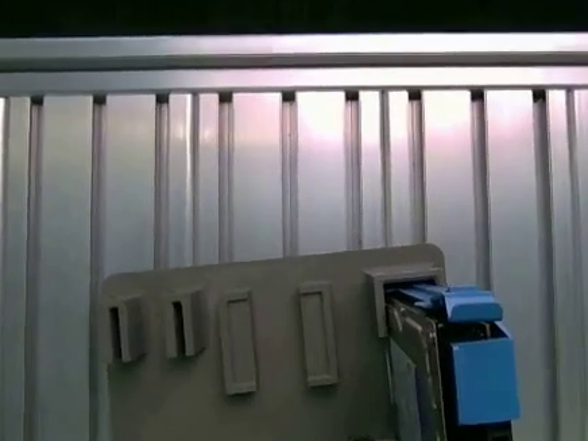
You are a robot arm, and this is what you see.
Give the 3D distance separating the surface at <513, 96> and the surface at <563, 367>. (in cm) Roughly 17.3 cm in a straight line.
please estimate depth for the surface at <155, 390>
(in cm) 32.3 cm.
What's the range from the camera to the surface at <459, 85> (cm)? Roughly 33.0 cm from the viewpoint.
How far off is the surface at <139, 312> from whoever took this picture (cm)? Somewhere near 32.0 cm.
